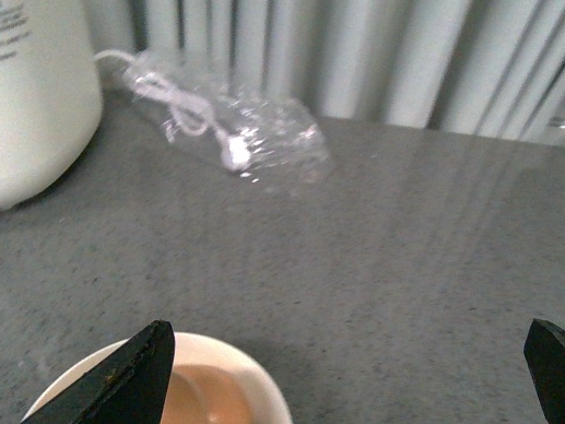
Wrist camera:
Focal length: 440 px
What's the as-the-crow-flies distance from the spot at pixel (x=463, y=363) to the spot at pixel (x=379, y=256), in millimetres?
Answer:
111
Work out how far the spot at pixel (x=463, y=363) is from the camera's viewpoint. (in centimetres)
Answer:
29
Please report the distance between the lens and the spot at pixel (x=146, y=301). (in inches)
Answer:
12
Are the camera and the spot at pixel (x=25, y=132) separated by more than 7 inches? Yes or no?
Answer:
yes
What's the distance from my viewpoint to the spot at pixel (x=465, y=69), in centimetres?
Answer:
54
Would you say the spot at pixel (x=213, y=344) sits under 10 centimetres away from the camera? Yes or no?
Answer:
no
